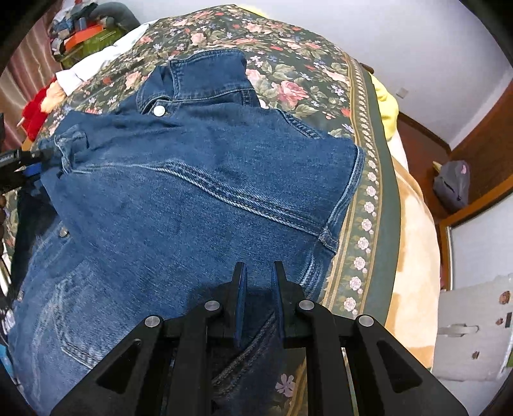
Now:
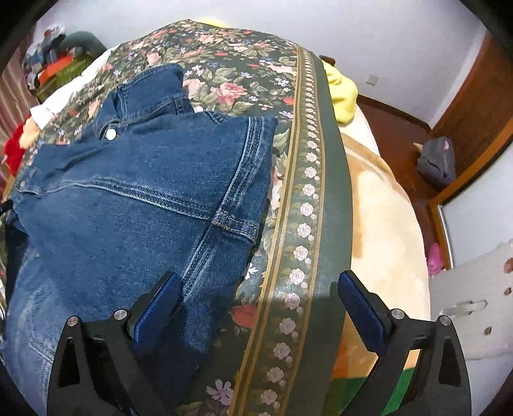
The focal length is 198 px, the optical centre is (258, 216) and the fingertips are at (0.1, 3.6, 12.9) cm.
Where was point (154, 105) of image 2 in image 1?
[217, 89]
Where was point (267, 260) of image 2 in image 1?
[332, 266]
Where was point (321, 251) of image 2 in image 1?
[375, 263]
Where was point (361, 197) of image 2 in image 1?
[406, 219]
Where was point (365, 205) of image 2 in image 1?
[409, 227]
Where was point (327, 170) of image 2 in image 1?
[383, 191]
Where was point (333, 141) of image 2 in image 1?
[386, 163]
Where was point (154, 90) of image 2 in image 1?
[215, 74]
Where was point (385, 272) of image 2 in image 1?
[417, 287]
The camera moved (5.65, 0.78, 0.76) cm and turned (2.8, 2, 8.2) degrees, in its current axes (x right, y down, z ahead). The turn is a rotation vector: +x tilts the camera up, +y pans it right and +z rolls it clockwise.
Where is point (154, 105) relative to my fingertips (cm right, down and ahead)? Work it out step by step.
In image 1: (217, 89)
Lens distortion: too large to triangulate
Estimated depth: about 20.4 cm
Right of the camera: about -13.7 cm
Down from the camera: about -14.7 cm
From the fingertips = (right, down, depth) - fingertips = (-13.7, -14.7, 20.4) - (0.1, 3.6, 12.9) = (-13.8, -18.3, 7.5) cm
Would the fingertips close on that exact spot? no
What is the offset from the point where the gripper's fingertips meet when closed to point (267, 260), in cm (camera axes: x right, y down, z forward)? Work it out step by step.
In image 1: (332, 266)
Lens distortion: too large to triangulate
Estimated depth: about 14.9 cm
Right of the camera = (x - centre x) * depth / focal length = (267 - 258) * 14.9 / 198 = 0.7 cm
Down from the camera = (y - centre y) * depth / focal length = (260 - 216) * 14.9 / 198 = 3.3 cm
From the fingertips = (right, down, depth) - fingertips = (0.7, 3.3, 14.9) - (0.1, 3.6, 12.9) = (0.6, -0.3, 2.0) cm
Would the fingertips close on that exact spot? no
